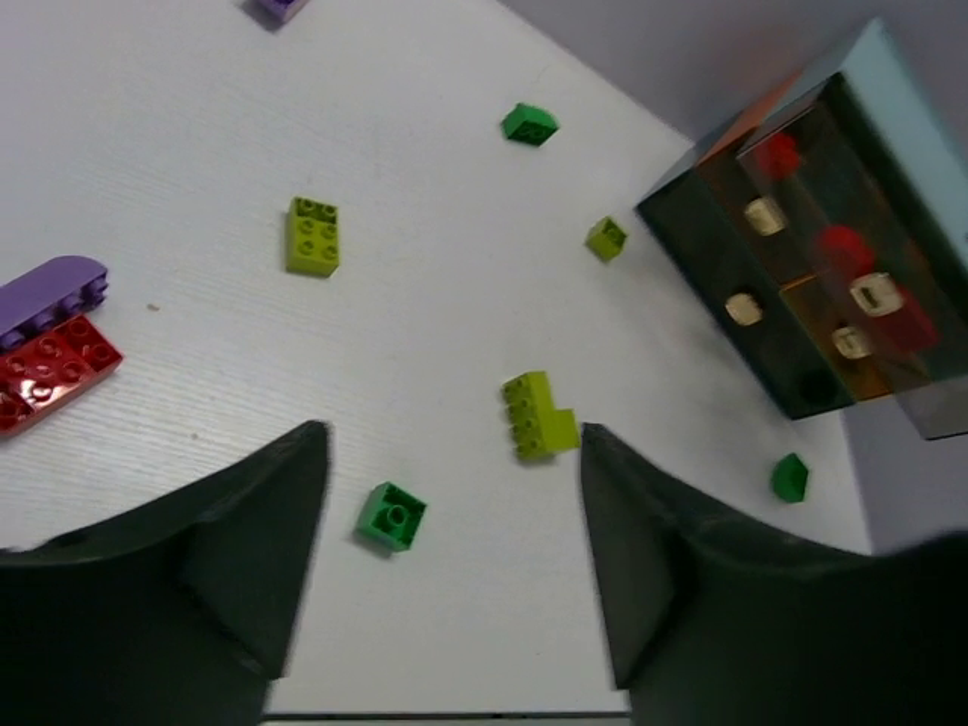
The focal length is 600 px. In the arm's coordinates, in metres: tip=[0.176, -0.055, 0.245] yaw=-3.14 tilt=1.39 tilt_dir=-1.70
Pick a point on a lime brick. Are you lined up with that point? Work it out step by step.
Lime brick: pixel (313, 223)
Spot straight below the gripper: (207, 554)
Gap right in the image ≈ 0.019 m
Gap up in the image ≈ 0.217 m
Image right, in the arm's axes = (cos(yaw), sin(yaw)) = (cos(-3.14), sin(-3.14)) = (-1.000, -0.002)
Image up, in the arm's axes = (-sin(yaw), cos(yaw)) = (0.002, -1.000)
Move = gap right * image right + gap up * image up = 0.019 * (-1.000, -0.002) + 0.217 * (0.002, -1.000) = (-0.019, -0.217) m
New position = tip + move = (0.176, -0.055) + (-0.019, -0.217) = (0.157, -0.272) m
Length of the move = sqrt((-0.019)^2 + (-0.217)^2) = 0.218 m
Lined up (within 0.02 m)? 0.218 >= 0.02, so no
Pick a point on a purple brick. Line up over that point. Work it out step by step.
Purple brick: pixel (62, 288)
Spot straight below the gripper: (207, 554)
Gap right in the image ≈ -0.101 m
Gap up in the image ≈ 0.114 m
Image right, in the arm's axes = (cos(yaw), sin(yaw)) = (cos(-3.14), sin(-3.14)) = (-1.000, -0.002)
Image up, in the arm's axes = (-sin(yaw), cos(yaw)) = (0.002, -1.000)
Move = gap right * image right + gap up * image up = -0.101 * (-1.000, -0.002) + 0.114 * (0.002, -1.000) = (0.101, -0.114) m
New position = tip + move = (0.176, -0.055) + (0.101, -0.114) = (0.277, -0.169) m
Length of the move = sqrt(0.101^2 + (-0.114)^2) = 0.152 m
Already lined up (within 0.02 m)? 0.152 >= 0.02, so no
